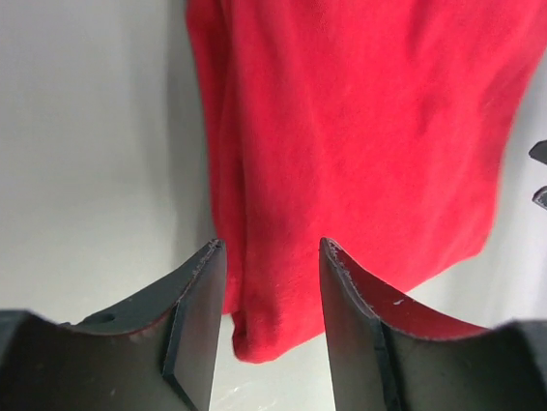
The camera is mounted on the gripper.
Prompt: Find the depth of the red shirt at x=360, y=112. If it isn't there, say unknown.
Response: 7.8 inches.

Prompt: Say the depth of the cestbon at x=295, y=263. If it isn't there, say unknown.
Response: unknown

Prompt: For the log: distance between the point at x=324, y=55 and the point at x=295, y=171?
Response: 2.2 inches.

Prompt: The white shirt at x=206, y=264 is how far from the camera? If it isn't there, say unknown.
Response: unknown

